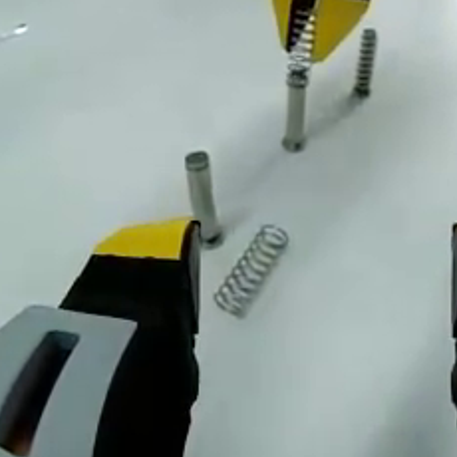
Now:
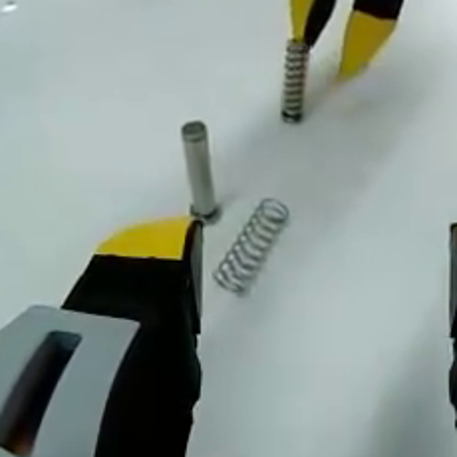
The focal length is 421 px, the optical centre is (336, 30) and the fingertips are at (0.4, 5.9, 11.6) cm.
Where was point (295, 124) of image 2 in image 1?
[296, 152]
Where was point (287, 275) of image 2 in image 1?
[286, 298]
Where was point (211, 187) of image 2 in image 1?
[213, 214]
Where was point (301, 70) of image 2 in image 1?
[300, 93]
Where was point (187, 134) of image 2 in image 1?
[190, 163]
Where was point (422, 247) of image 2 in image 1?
[419, 267]
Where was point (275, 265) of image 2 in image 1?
[274, 289]
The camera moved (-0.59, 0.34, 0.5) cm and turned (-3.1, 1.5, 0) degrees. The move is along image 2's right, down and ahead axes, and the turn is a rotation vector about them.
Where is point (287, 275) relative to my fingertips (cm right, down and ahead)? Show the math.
In image 1: (286, 298)
Lens distortion: too large to triangulate
Depth ≈ 16.8 cm
Right of the camera ≈ -2.2 cm
Down from the camera ≈ 11.2 cm
From the fingertips = (right, down, depth) − fingertips = (-2.2, 11.2, 16.8) − (0.4, 5.9, 11.6) = (-2.6, 5.3, 5.2) cm
Would the fingertips close on that exact spot? no
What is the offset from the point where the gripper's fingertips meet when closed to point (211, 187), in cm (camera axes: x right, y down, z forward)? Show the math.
In image 1: (213, 214)
Lens distortion: too large to triangulate
Depth ≈ 18.6 cm
Right of the camera ≈ -6.0 cm
Down from the camera ≈ 7.6 cm
From the fingertips = (right, down, depth) − fingertips = (-6.0, 7.6, 18.6) − (0.4, 5.9, 11.6) = (-6.4, 1.7, 7.0) cm
Would the fingertips close on that exact spot? no
